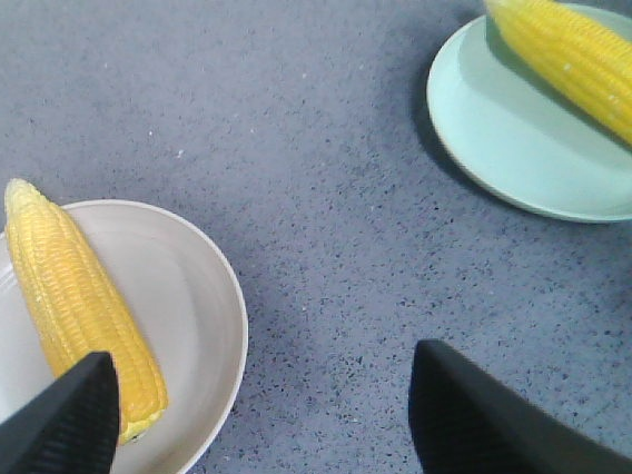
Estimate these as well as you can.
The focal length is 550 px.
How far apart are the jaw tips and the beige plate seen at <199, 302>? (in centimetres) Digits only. 22.9
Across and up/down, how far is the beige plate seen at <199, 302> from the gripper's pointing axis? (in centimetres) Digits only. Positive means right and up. -3.8, -9.0
